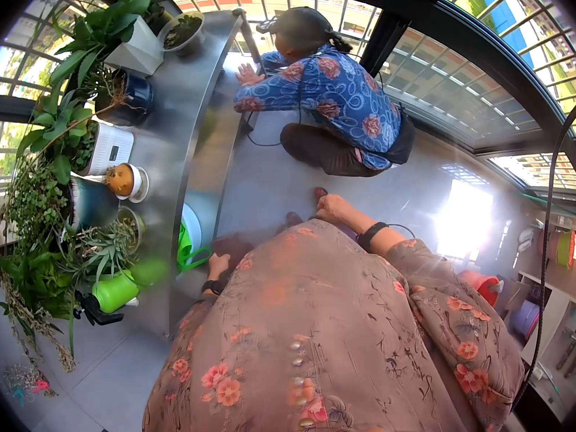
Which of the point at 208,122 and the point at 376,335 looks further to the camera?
the point at 208,122

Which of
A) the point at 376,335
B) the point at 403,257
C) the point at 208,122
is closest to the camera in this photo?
the point at 376,335

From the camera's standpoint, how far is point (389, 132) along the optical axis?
2.443 ft

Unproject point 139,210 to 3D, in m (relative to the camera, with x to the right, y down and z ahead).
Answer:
(-0.468, -0.020, 0.582)

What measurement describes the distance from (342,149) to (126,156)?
2.550 feet

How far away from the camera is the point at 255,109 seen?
0.65 meters

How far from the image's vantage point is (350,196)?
1.31m

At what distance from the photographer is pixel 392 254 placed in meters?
0.37

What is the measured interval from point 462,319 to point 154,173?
0.75 meters

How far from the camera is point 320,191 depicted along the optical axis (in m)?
1.32

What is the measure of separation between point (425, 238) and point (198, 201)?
142.2cm

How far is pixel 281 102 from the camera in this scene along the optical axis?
634 millimetres

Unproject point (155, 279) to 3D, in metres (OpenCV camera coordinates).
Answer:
(-0.427, 0.203, 0.598)

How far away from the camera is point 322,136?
2.712 feet

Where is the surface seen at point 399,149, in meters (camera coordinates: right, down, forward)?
(0.447, -0.270, 0.782)

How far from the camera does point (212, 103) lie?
2.827 ft

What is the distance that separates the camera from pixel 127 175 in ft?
1.59

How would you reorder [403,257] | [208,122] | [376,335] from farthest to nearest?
[208,122], [403,257], [376,335]

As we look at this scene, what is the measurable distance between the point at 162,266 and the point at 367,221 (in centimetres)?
59.1

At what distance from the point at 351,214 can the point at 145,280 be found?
67.0 centimetres

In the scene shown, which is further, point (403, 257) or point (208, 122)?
point (208, 122)

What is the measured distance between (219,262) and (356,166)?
2.029 ft
